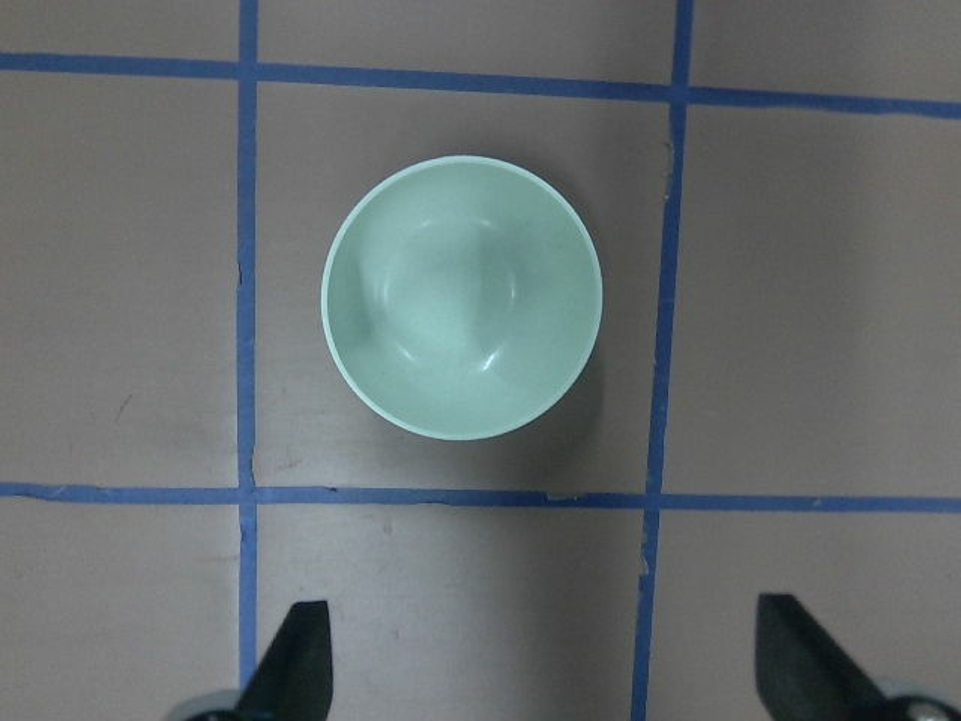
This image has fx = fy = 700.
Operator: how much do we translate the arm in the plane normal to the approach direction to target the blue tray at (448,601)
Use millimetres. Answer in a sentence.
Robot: I can't answer that: there isn't a blue tray in the photo.
Operator: Is there a green bowl in this image?
Robot: Yep.
